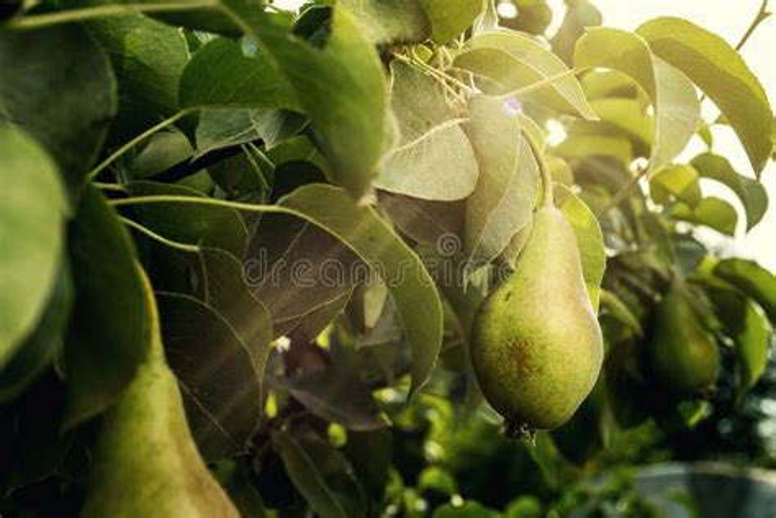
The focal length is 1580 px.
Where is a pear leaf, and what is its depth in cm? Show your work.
Pixel: (717, 79)
Edges: (662, 18), (771, 148)
Size in the image = √((771 − 662)² + (148 − 18)²) = 170 px
Physical size ≈ 7.1 cm
Distance = focal length × physical size / size in the image = 1580 × 7.1 / 170 = 66.0 cm
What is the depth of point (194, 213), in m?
0.62
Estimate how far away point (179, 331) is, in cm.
59.5
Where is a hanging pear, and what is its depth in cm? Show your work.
Pixel: (537, 331)
Edges: (524, 433), (550, 197)
Size in the image = √((550 − 524)² + (433 − 197)²) = 237 px
Physical size ≈ 9.2 cm
Distance = focal length × physical size / size in the image = 1580 × 9.2 / 237 = 61.3 cm
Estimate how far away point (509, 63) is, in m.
0.65
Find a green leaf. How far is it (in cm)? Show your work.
Pixel: (102, 310)
Edges: (97, 413), (103, 197)
Size in the image = √((103 − 97)² + (413 − 197)²) = 216 px
Physical size ≈ 6.6 cm
Distance = focal length × physical size / size in the image = 1580 × 6.6 / 216 = 48.3 cm
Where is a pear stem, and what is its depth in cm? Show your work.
Pixel: (542, 174)
Edges: (524, 133), (550, 205)
Size in the image = √((550 − 524)² + (205 − 133)²) = 77 px
Physical size ≈ 3.2 cm
Distance = focal length × physical size / size in the image = 1580 × 3.2 / 77 = 65.7 cm
